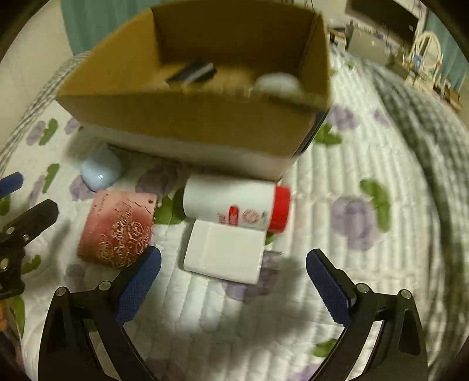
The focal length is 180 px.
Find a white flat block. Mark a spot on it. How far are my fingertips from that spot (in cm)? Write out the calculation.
Where the fingertips would meet: pixel (235, 246), depth ≈ 12.9 cm
White flat block: pixel (224, 252), depth ≈ 12.1 cm
Ahead = object depth - fingertip depth = 12.1 - 12.9 = -0.8 cm
Right of the fingertips ≈ -0.8 cm
Down from the fingertips ≈ 0.2 cm
Straight-line distance = sqrt(ahead^2 + right^2 + down^2) = sqrt((-0.8)^2 + (-0.8)^2 + 0.2^2) = 1.1 cm
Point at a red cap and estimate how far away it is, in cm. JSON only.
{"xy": [280, 209], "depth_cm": 11.8}
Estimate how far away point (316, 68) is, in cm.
9.3
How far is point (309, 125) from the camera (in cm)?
7.2
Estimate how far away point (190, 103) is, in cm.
7.6
